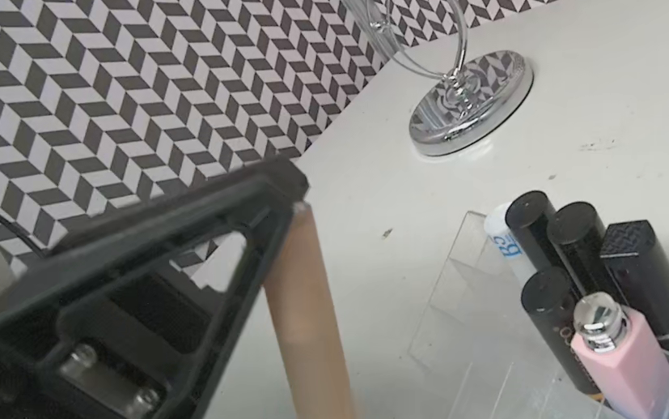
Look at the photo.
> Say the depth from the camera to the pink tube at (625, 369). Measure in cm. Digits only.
16.2
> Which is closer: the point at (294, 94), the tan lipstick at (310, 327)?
tan lipstick at (310, 327)
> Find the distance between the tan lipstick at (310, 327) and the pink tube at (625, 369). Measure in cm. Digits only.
10.2
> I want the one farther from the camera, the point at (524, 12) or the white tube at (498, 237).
point at (524, 12)
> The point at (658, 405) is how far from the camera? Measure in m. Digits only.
0.174
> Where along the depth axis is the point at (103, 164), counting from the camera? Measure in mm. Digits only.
729
